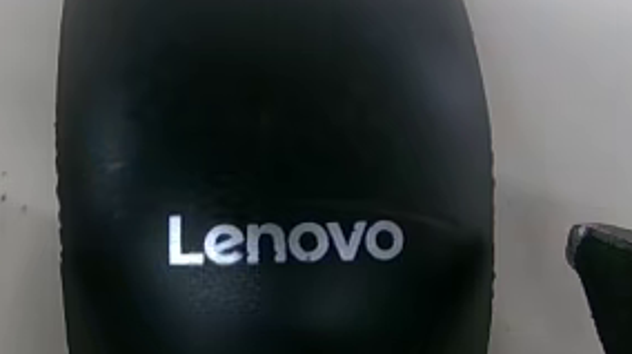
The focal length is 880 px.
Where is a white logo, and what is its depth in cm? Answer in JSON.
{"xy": [230, 246], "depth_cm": 9.6}
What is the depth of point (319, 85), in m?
0.104
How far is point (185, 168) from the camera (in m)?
0.100
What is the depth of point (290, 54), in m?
0.106
